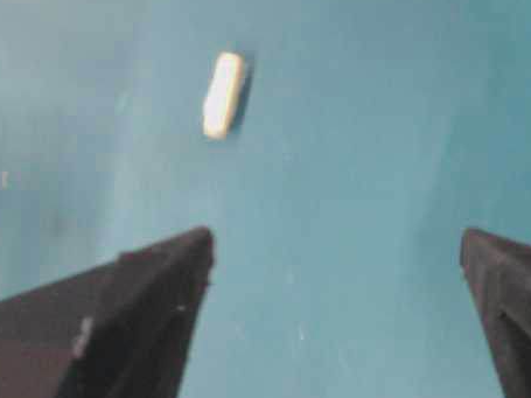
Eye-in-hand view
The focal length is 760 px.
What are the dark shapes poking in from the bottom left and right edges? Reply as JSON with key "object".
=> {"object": "gripper fingers"}
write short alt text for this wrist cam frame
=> A blurry view past two gripper fingers at a small item lying on a plain surface.
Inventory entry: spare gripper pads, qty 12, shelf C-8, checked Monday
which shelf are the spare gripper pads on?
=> The spare gripper pads are on shelf C-8.
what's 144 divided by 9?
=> 144 divided by 9 is 16.
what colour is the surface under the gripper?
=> The surface is a muted teal blue.
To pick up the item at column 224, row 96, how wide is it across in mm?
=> 11 mm
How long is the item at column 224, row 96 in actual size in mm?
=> 29 mm
